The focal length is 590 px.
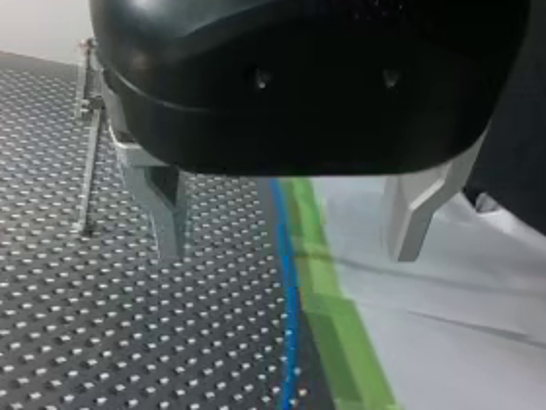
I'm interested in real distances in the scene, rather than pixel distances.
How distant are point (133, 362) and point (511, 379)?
318mm

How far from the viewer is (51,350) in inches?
15.33

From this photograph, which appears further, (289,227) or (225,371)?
(289,227)

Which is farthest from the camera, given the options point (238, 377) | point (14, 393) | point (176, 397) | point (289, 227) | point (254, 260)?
point (289, 227)

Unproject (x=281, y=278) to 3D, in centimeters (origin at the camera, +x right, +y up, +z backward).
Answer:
(0.8, -6.6, -53.2)

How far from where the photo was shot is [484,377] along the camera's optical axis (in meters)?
0.498

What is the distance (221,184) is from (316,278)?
168mm

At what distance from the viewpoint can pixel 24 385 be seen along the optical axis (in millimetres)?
360

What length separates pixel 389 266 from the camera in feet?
2.007

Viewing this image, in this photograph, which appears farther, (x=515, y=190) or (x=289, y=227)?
(x=515, y=190)

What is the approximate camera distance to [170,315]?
0.452m

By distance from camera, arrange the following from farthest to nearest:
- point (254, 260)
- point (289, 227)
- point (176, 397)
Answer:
point (289, 227) > point (254, 260) > point (176, 397)

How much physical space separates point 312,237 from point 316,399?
0.218 metres

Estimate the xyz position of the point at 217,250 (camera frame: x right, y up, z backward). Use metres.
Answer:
(-0.051, -0.042, -0.543)

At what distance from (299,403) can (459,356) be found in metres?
0.174

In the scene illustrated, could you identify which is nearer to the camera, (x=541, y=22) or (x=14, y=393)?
(x=14, y=393)

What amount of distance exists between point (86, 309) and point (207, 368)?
101mm

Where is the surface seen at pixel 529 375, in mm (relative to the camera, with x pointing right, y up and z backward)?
(221, -148, -521)

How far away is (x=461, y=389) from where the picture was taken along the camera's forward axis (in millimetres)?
477

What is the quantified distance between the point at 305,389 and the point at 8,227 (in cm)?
27.7

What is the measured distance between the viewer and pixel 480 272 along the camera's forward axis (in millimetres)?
659

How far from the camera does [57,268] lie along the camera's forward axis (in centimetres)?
46.1

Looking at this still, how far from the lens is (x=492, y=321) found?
579 mm
